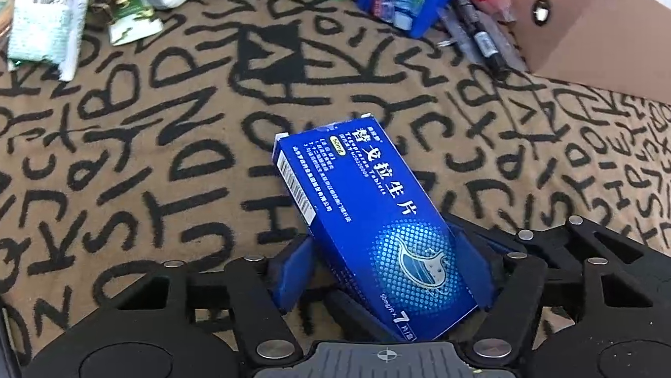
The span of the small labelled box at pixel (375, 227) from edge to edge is 5.0 cm.
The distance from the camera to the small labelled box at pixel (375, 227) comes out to 14.1 cm.
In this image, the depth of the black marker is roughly 29.7 cm.
